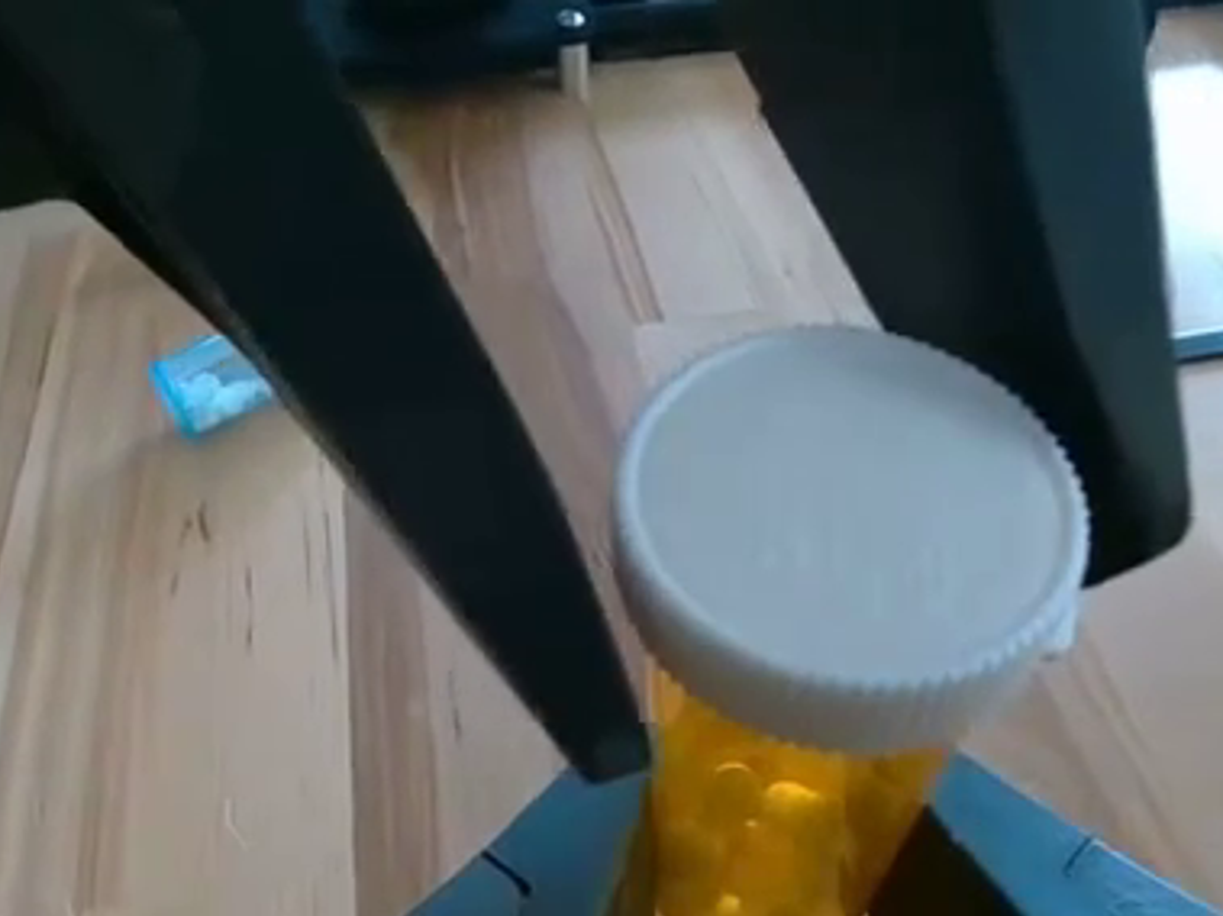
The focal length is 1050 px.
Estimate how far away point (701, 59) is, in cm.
43.6
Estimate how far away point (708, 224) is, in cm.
36.1
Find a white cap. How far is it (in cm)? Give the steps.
Location: (850, 498)
Opposite edges: (617, 540), (1085, 540)
Apparent span = 1085 - 617 = 468 px
True span ≈ 2.6 cm
Distance = focal length · true span / apparent span = 1050 · 2.6 / 468 = 5.8 cm
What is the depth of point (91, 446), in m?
0.290
